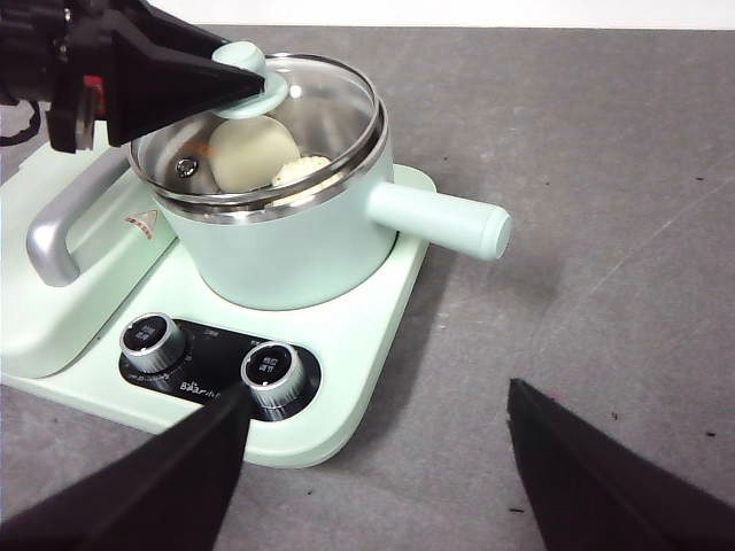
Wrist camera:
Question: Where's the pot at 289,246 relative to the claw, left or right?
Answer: Going by the photo, left.

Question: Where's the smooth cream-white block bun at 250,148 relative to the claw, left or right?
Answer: Going by the photo, left.

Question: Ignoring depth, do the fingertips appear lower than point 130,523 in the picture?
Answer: No.

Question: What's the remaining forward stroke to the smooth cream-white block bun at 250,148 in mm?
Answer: Roughly 260 mm ahead of the tips.

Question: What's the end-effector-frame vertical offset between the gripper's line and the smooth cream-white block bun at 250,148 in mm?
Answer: 23 mm up relative to the gripper axis.

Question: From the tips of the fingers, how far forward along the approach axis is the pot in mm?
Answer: Approximately 179 mm.

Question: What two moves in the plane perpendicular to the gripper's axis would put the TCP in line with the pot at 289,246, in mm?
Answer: Move 50 mm left and 21 mm down.

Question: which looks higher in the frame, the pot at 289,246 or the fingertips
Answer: The pot at 289,246 is higher in the frame.

